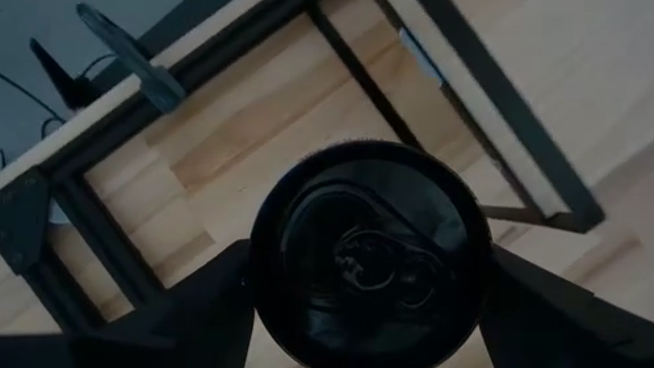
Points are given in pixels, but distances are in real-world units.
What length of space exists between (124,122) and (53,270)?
0.410 ft

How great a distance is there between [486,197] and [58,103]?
1270 mm

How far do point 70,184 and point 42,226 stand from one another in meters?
0.036

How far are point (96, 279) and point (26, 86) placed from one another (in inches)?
45.87

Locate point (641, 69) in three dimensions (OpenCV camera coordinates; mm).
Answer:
(146, -54, 194)

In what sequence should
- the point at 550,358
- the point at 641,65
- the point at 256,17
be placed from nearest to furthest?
1. the point at 550,358
2. the point at 641,65
3. the point at 256,17

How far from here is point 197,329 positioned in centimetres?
6.5

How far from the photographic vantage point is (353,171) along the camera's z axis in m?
0.096

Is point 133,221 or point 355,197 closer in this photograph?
point 355,197

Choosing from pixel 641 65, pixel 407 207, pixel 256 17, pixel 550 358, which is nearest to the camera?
pixel 550 358

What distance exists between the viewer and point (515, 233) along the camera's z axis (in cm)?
33.9

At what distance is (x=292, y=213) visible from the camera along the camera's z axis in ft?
0.317

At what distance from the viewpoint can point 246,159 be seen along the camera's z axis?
34.3 centimetres

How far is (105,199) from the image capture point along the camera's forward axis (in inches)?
13.54

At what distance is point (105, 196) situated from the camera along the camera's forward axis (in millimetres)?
344

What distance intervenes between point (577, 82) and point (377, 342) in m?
0.166

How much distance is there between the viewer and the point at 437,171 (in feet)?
0.315

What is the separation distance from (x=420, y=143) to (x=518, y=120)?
153mm

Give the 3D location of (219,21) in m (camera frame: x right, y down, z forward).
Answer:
(-0.083, -0.126, 0.334)

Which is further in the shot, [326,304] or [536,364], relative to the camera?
[326,304]

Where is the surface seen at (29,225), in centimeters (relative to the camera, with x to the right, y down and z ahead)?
(-22.3, 3.1, 31.9)

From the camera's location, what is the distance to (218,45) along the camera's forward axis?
32.9 centimetres

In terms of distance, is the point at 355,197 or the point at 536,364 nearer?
the point at 536,364
